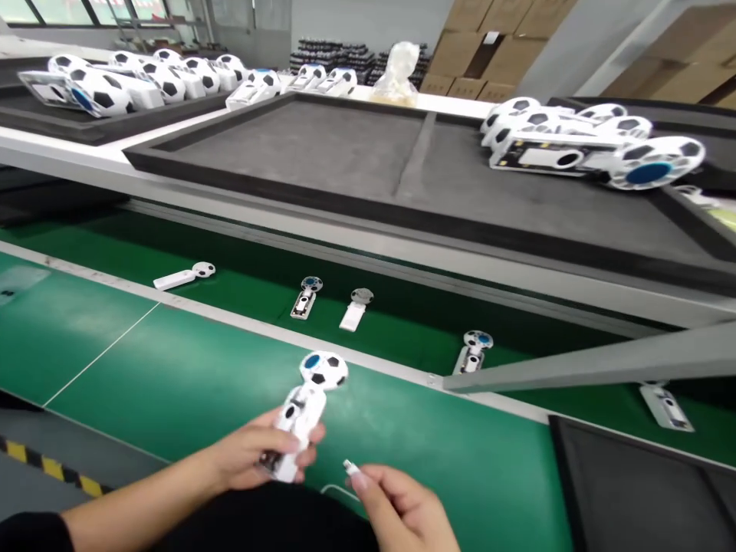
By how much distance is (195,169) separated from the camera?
19.9cm

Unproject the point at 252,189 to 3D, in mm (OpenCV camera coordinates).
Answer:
(-109, -109, 211)

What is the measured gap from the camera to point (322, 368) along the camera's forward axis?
1.025ft

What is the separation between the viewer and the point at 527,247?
22.9 cm

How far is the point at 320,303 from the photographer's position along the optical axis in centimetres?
73.7

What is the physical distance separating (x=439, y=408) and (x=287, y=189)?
0.67m

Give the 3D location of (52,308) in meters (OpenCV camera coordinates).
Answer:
(-0.877, 0.122, 0.491)

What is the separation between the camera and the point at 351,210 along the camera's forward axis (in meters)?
0.22

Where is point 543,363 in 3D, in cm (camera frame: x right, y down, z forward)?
(24.7, 17.0, 42.2)

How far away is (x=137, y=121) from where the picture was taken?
0.831ft

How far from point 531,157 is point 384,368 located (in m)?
0.58

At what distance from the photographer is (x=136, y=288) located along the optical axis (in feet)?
1.90

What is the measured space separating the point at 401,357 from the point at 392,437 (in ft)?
0.73

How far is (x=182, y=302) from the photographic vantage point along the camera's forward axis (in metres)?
0.60

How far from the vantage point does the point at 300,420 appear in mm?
264
